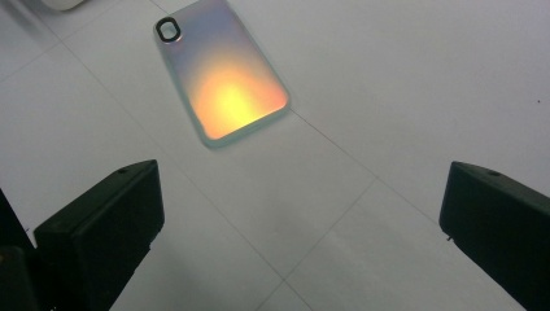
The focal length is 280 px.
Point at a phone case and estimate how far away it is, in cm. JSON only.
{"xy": [234, 93], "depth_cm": 22.8}
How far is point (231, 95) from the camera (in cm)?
22.7
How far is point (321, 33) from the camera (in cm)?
25.1
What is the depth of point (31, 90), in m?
0.25
